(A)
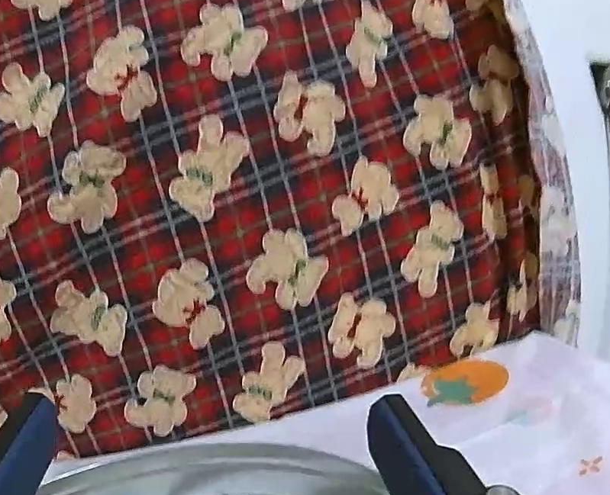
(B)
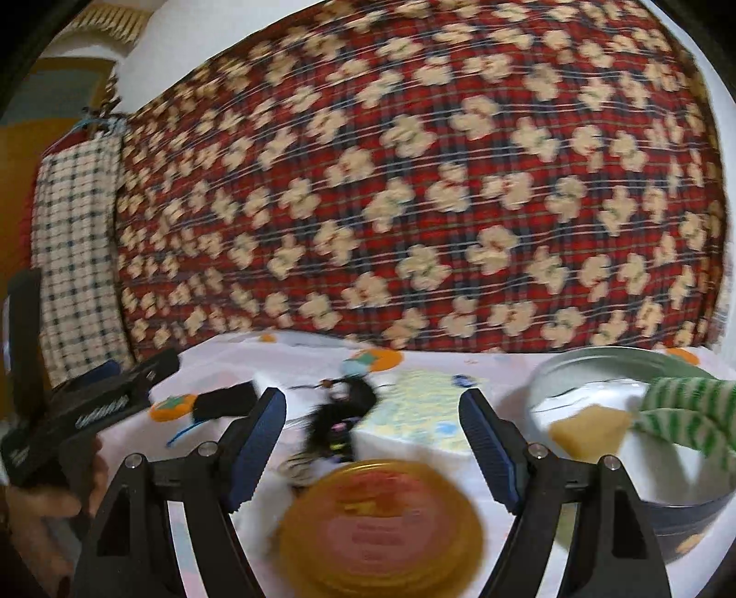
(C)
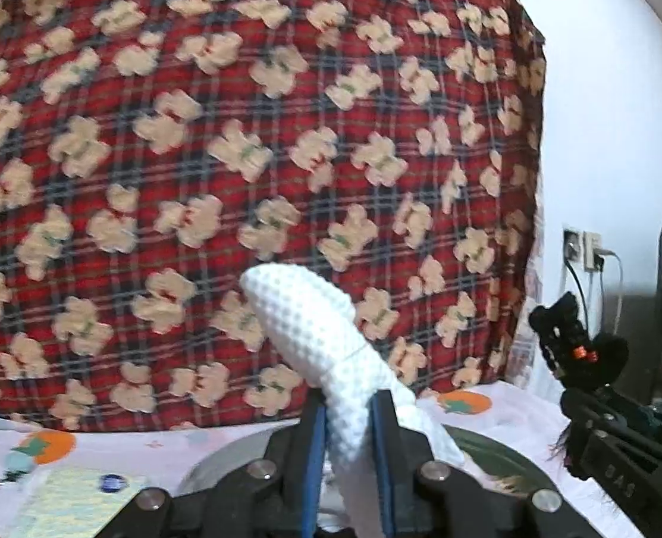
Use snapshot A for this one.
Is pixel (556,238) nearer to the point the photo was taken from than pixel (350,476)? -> no
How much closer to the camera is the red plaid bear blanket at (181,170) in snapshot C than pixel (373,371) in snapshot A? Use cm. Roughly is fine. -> 8 cm
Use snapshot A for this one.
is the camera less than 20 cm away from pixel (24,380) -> no
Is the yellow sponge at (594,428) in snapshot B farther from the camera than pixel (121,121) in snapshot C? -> no
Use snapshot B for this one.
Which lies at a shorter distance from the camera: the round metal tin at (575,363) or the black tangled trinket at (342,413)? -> the black tangled trinket
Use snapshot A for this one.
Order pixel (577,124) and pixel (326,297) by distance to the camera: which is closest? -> pixel (326,297)
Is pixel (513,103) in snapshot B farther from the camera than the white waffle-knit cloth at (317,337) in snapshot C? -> yes
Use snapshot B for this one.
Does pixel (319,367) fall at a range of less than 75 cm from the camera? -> yes
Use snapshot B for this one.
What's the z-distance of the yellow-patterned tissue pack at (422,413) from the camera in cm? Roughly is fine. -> 22 cm
